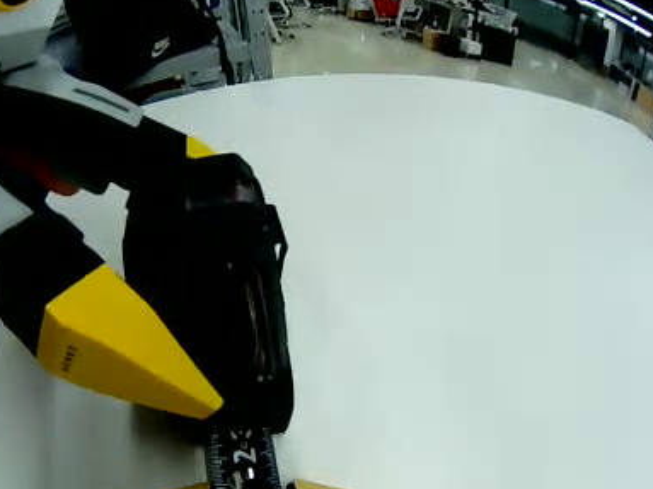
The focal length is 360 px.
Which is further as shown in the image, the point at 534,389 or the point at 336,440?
the point at 534,389

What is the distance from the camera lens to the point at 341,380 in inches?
5.75

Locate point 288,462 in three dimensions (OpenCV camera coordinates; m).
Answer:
(-0.012, 0.082, 0.118)

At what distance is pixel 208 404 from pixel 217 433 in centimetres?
3.9

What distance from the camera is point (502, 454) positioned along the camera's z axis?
123 millimetres

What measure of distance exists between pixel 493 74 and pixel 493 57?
0.603 meters

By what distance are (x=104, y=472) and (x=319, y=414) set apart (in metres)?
0.095

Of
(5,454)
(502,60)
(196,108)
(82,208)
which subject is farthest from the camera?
(502,60)

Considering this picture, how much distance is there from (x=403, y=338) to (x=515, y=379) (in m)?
0.062

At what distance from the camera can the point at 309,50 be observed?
337.8 cm

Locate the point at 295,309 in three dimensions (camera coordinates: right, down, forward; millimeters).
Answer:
(-15, 31, 173)

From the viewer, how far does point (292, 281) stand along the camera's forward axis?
0.185 m

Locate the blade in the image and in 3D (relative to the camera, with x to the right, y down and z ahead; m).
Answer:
(249, 472), at (-0.023, 0.076, 0.101)

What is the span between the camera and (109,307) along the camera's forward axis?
70 mm

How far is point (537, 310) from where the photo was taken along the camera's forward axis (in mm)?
182

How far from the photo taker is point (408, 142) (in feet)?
1.017

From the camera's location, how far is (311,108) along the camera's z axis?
0.358 meters
